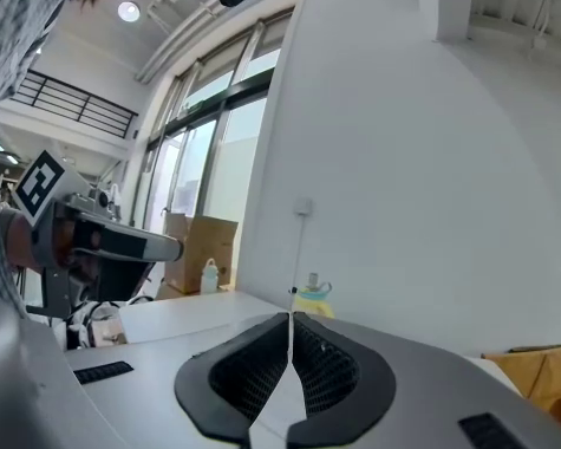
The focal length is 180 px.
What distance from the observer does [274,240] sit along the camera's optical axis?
0.963m

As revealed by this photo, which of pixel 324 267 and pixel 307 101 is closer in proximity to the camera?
pixel 324 267

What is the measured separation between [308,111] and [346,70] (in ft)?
1.235

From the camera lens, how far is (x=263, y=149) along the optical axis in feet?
3.533

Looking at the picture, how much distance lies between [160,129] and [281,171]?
143.52 inches

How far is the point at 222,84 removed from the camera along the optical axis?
2.246 m

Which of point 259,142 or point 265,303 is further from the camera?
point 259,142

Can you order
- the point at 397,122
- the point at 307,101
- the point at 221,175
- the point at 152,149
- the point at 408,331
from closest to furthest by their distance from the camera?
1. the point at 408,331
2. the point at 397,122
3. the point at 307,101
4. the point at 221,175
5. the point at 152,149

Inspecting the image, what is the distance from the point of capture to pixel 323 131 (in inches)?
35.27

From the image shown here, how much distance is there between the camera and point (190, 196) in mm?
2020

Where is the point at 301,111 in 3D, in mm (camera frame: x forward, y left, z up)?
(987, -126, 692)

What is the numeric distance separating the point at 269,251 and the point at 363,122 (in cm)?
83.8

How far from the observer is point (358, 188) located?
765mm

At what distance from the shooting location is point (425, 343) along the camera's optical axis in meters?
0.512

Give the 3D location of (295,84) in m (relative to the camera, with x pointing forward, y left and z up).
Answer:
(1.046, -0.099, 0.963)

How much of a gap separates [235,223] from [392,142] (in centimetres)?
101.7

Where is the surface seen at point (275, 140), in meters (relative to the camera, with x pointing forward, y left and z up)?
(1.055, 0.031, 0.527)

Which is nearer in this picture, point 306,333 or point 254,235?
point 306,333

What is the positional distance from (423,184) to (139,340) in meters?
1.119

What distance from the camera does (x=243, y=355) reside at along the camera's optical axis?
0.210 ft

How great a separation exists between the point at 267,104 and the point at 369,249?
1.148m

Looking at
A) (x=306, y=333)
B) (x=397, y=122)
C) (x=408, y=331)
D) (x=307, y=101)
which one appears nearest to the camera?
(x=306, y=333)

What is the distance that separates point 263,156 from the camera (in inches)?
41.96
